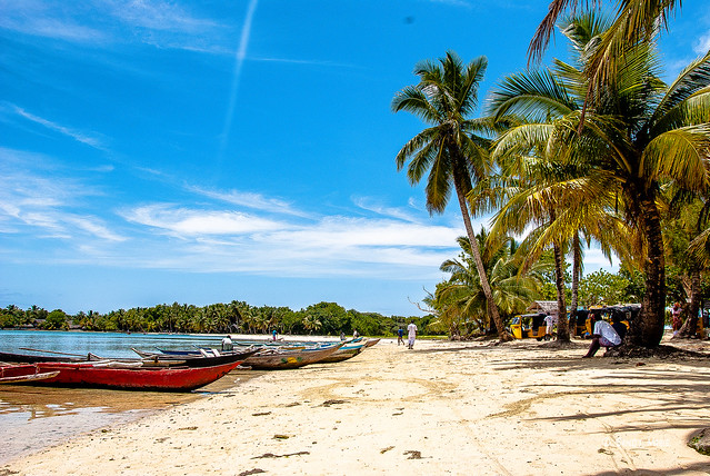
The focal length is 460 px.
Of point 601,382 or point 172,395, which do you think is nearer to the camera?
point 601,382

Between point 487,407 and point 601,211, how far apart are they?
29.9ft

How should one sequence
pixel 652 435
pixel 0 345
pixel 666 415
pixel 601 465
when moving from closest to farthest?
1. pixel 601 465
2. pixel 652 435
3. pixel 666 415
4. pixel 0 345

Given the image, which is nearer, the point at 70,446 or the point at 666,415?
the point at 666,415

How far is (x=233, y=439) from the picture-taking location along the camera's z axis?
557 cm

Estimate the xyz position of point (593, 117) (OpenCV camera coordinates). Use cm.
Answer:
(543, -274, 1039)

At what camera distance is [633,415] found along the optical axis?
16.8 feet

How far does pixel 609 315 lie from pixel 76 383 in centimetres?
2289

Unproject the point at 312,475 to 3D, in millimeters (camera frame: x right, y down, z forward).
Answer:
(-360, 2021, 3893)

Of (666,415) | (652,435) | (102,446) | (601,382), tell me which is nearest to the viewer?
(652,435)

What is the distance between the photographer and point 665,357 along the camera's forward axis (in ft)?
34.7

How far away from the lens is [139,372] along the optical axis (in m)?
11.3

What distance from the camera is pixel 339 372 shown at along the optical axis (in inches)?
560

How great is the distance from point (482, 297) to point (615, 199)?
1631cm

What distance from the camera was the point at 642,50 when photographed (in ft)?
34.9

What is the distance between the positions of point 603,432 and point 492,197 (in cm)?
1623

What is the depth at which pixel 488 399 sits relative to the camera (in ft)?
22.8

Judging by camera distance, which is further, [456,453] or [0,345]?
[0,345]

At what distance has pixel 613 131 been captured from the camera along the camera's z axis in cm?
1093

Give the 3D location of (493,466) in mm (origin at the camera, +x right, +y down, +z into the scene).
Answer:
(1140, 1875, 3752)

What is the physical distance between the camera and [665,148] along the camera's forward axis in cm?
924

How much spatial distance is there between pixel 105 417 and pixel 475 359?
10.7 metres

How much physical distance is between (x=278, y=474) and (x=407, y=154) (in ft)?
64.8
